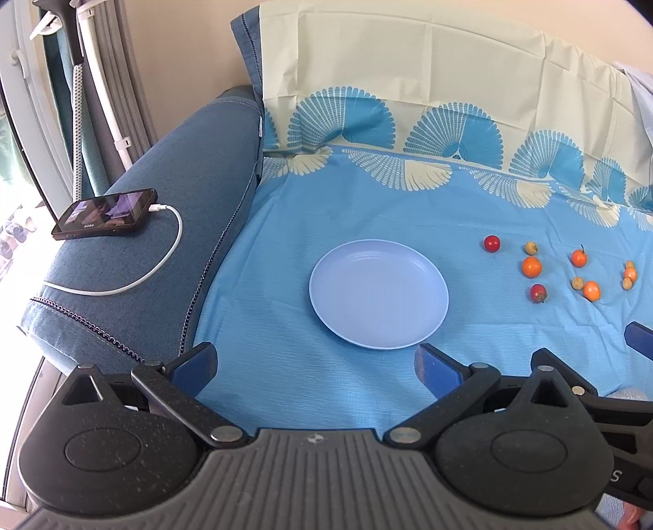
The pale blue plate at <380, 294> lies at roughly 43 centimeters from the camera.
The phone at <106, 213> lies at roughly 31 centimeters from the camera.
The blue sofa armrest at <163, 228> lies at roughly 33 centimeters from the camera.
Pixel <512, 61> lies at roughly 49 centimeters from the camera.
